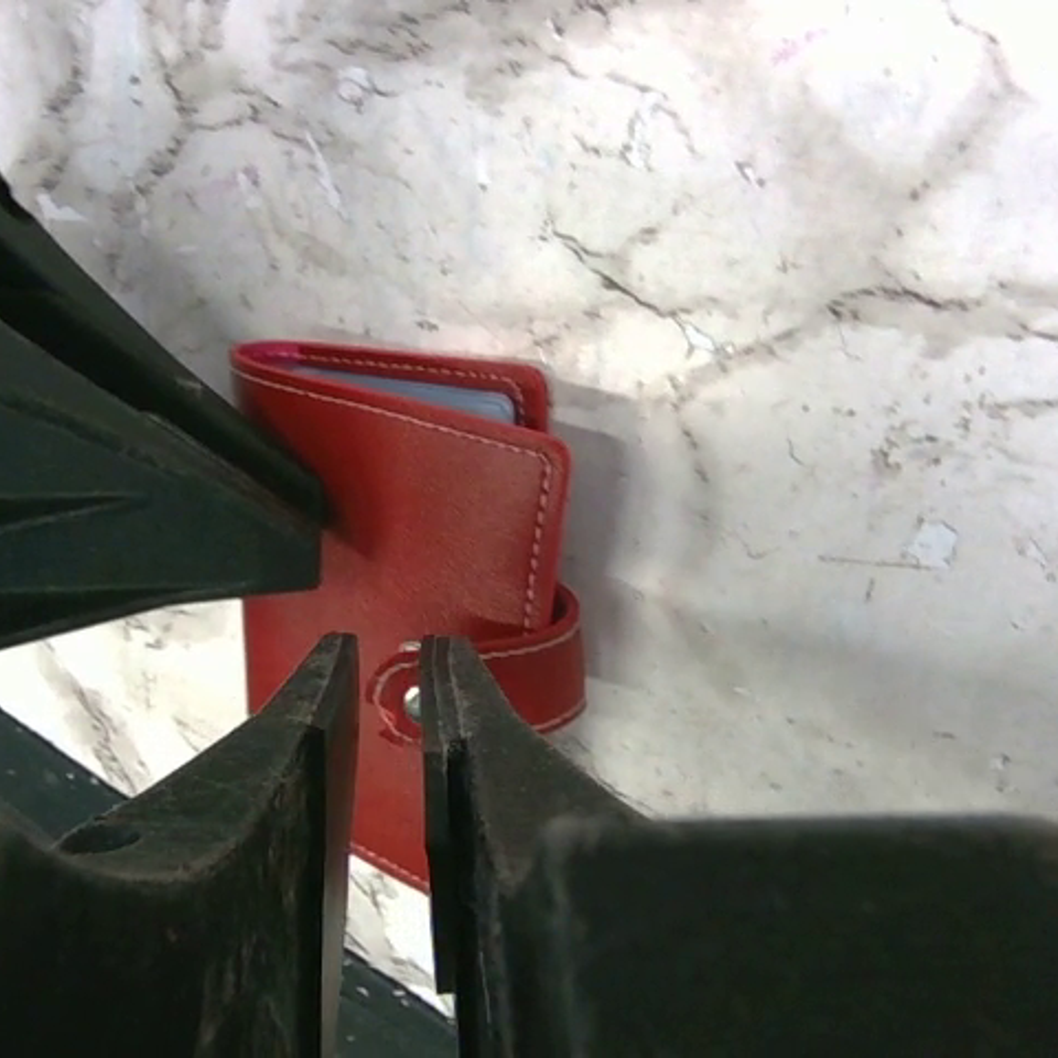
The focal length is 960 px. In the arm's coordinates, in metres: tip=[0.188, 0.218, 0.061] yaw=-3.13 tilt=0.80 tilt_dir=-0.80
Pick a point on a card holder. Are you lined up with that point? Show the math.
Card holder: at (446, 479)
Spot straight below the gripper: (495, 592)
Error right in the image ~ -0.011 m
Error up in the image ~ 0.020 m
Image right, in the arm's axes = (cos(yaw), sin(yaw)) = (cos(-3.13), sin(-3.13)) = (-1.000, -0.012)
Image up, in the arm's axes = (-sin(yaw), cos(yaw)) = (0.012, -1.000)
Move = error right * image right + error up * image up = -0.011 * (-1.000, -0.012) + 0.020 * (0.012, -1.000) = (0.011, -0.020) m
Target = tip + move = (0.188, 0.218) + (0.011, -0.020) = (0.199, 0.198) m
Distance to move = sqrt(0.011**2 + (-0.020)**2) = 0.023 m
Lined up (within 0.02 m)? 0.023 >= 0.02, so no
